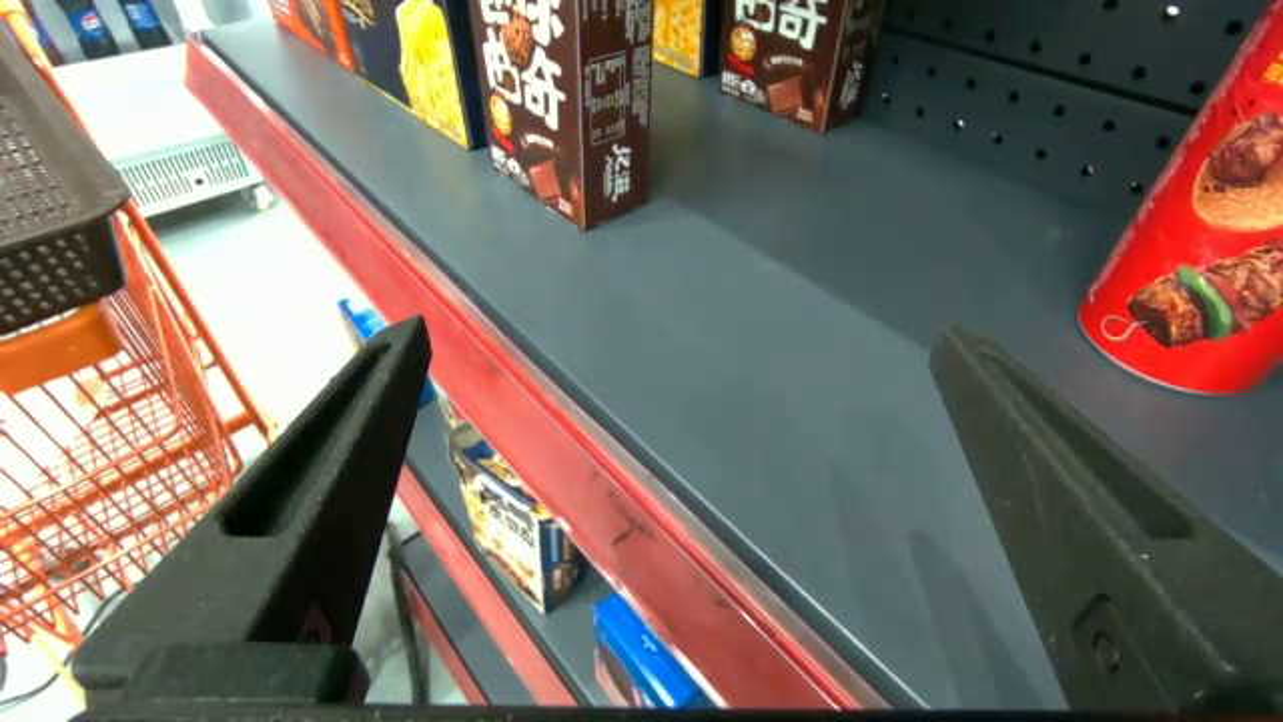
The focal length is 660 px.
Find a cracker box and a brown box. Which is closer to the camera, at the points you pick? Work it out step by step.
Cracker box: pixel (518, 534), depth ~ 56.4 cm
Brown box: pixel (798, 43), depth ~ 39.9 cm
Depths: 39.9 < 56.4
Answer: brown box
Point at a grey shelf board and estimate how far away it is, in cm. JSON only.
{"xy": [732, 319], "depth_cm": 29.8}
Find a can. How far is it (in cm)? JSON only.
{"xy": [1177, 311], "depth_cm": 25.6}
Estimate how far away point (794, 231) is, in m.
0.34
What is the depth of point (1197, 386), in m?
0.27
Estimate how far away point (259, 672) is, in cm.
6.1
